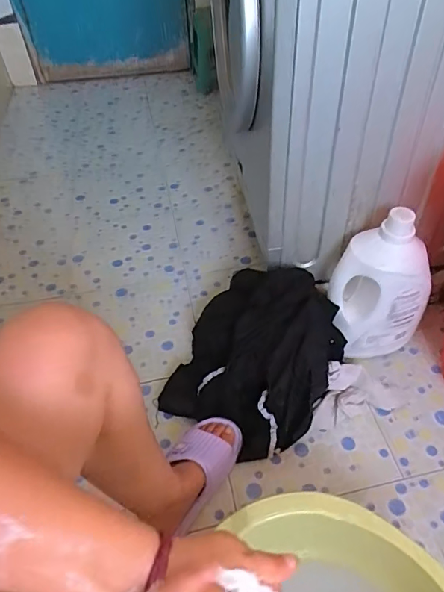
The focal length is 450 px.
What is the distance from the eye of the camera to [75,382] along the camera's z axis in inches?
18.07

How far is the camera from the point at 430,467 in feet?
2.611

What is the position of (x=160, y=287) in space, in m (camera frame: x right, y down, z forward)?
(-0.154, -0.021, 1.138)

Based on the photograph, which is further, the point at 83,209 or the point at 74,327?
the point at 83,209

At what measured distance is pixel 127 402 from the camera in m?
0.529

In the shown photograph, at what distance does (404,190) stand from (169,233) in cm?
67.7

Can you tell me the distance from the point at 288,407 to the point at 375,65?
0.592 m

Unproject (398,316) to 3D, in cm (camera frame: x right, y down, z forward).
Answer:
(34.9, 4.1, 87.6)

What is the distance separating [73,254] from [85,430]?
0.857 meters

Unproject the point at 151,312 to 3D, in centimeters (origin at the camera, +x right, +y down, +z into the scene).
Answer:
(-17.1, 3.9, 109.3)

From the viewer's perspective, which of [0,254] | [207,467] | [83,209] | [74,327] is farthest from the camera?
[83,209]

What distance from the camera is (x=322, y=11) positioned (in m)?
0.630

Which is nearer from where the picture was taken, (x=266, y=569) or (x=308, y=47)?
(x=266, y=569)

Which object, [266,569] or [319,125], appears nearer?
[266,569]

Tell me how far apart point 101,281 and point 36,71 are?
1.909 metres

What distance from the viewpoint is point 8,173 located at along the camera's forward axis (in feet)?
5.099

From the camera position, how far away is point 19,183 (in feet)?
4.925

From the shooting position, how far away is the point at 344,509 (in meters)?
0.596

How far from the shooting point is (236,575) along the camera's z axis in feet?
1.018

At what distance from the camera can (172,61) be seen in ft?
6.896

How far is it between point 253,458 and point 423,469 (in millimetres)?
301

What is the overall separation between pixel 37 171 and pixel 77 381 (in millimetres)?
1323

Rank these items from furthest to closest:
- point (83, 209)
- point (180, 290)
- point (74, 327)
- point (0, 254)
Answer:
point (83, 209), point (0, 254), point (180, 290), point (74, 327)
